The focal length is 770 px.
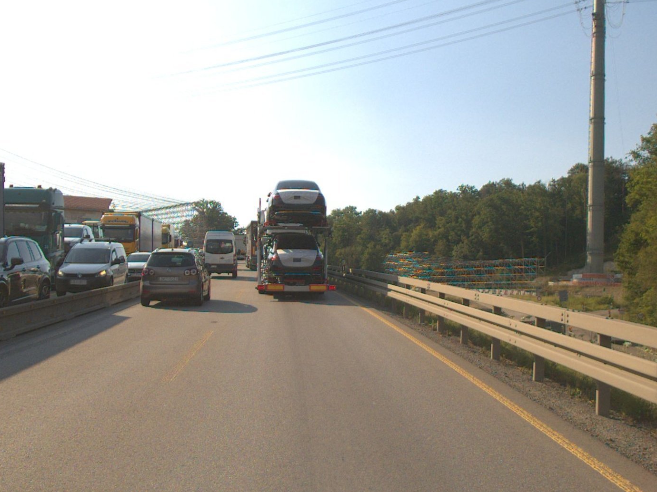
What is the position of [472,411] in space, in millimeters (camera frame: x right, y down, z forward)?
(1379, 1509, 7394)

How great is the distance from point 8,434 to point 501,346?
26.1 ft

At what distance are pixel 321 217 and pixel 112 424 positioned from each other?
1857 centimetres

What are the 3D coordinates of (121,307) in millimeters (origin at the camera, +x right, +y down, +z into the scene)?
(-5519, 1561, 20325)

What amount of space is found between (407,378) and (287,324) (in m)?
6.79

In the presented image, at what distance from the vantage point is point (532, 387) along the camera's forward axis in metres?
9.10

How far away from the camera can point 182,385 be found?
8581 millimetres

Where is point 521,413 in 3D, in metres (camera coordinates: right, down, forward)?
(1.83, 1.52, 7.36)

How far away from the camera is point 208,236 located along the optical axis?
44.0m

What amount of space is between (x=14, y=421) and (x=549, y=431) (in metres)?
4.65

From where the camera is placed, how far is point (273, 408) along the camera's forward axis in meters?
7.35

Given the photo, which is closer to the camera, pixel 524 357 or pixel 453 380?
pixel 453 380

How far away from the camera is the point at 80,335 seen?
13556 millimetres

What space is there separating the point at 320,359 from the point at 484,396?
10.7 feet

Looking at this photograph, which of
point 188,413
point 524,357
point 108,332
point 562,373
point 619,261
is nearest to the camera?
point 188,413

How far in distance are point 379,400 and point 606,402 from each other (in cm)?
280

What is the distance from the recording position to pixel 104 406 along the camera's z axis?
24.1 feet

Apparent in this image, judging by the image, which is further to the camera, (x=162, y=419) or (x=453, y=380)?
(x=453, y=380)

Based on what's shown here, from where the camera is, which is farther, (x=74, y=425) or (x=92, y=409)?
(x=92, y=409)

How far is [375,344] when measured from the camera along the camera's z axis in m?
12.6

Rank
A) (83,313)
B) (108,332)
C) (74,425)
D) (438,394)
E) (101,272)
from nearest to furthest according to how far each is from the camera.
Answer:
(74,425) → (438,394) → (108,332) → (83,313) → (101,272)

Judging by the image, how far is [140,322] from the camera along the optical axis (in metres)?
16.3

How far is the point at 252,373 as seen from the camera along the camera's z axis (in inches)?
372
